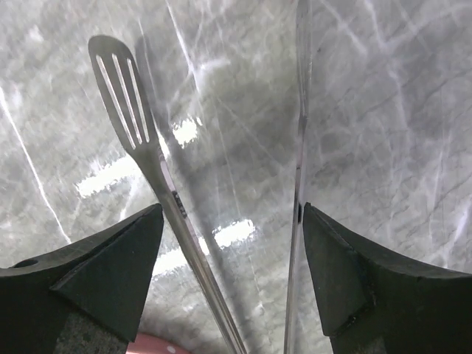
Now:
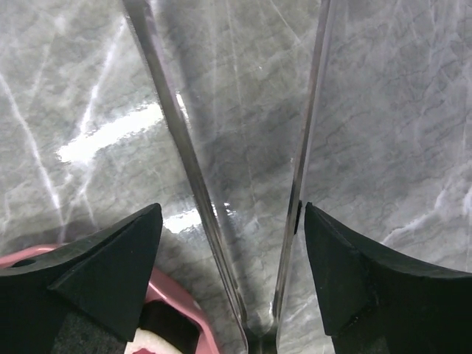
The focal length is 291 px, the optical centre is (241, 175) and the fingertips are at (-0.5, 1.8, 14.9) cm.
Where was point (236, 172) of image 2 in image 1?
[241, 268]
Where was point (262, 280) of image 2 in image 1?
[270, 353]
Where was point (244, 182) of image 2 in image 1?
[249, 276]
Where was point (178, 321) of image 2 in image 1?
out of view
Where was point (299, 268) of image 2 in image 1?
[302, 342]
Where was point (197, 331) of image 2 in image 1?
out of view
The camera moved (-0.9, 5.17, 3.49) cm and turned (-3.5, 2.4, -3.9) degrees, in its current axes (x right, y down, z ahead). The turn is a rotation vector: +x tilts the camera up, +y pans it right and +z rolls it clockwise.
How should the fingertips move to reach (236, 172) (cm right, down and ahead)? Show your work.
Same point in image 1: (241, 268)
Lens distortion: small
Without the rotation = (241, 268) rotated by (3.5, -2.4, 3.9) degrees = (223, 248)
Disparity in y = 248 - 172 = 76 px
Pixels from centre = 248 - 175 = 73 px
Depth = (focal length * move down - pixels from centre * move ahead) / disparity = (291 * 5.17 - 73 * 3.49) / 76 = (1504.47 - 254.77) / 76 = 1249.7 / 76 = 16.4 cm
Right of the camera = (x - centre x) * depth / focal length = (236 - 241) * 16.4 / 291 = -0.3 cm
Down from the camera = (y - centre y) * depth / focal length = (172 - 175) * 16.4 / 291 = -0.2 cm
Offset = (right, down, depth) - fingertips = (-0.3, -0.2, 16.4) - (-0.5, 1.8, 14.9) = (0.2, -2.0, 1.5) cm
Between the fingers? no
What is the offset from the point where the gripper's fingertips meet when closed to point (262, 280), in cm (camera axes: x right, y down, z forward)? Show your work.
Same point in image 1: (270, 353)
Lens distortion: small
Without the rotation = (270, 353) rotated by (3.5, -2.4, 3.9) degrees = (246, 330)
Disparity in y = 330 - 280 = 50 px
Pixels from centre = 330 - 175 = 155 px
Depth = (focal length * move down - pixels from centre * move ahead) / disparity = (291 * 5.17 - 155 * 3.49) / 50 = (1504.47 - 540.95) / 50 = 963.52 / 50 = 19.3 cm
Right of the camera = (x - centre x) * depth / focal length = (262 - 241) * 19.3 / 291 = 1.4 cm
Down from the camera = (y - centre y) * depth / focal length = (280 - 175) * 19.3 / 291 = 7.0 cm
Offset = (right, down, depth) - fingertips = (1.4, 7.0, 19.3) - (-0.5, 1.8, 14.9) = (1.9, 5.2, 4.4) cm
Between the fingers? no
